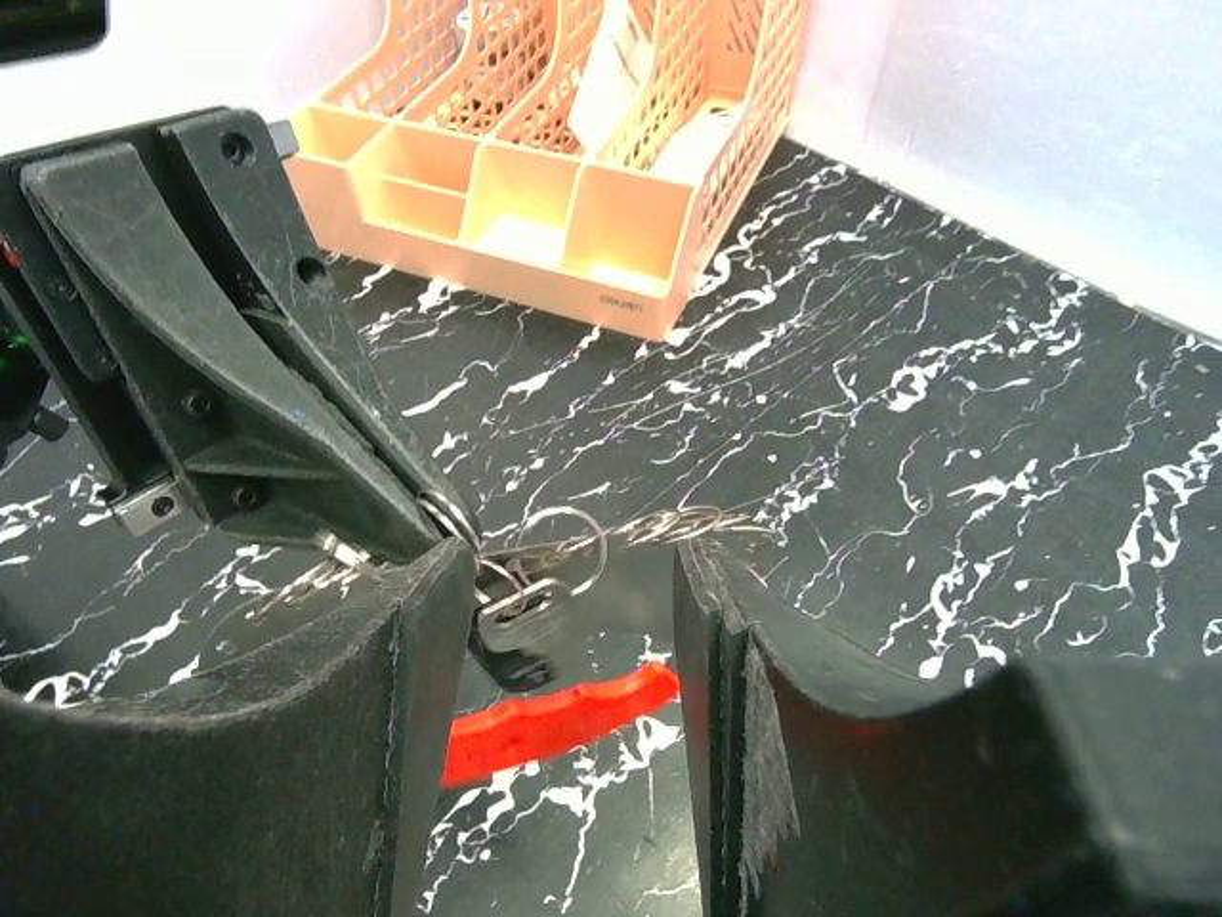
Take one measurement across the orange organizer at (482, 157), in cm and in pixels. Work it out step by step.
True size ≈ 33.7 cm
Edge pixels: (356, 66), (754, 177)
Size in the image = √((754 - 356)² + (177 - 66)²) = 413 px
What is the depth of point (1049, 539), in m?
0.425
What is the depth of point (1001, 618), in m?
0.398
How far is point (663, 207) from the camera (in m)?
0.511
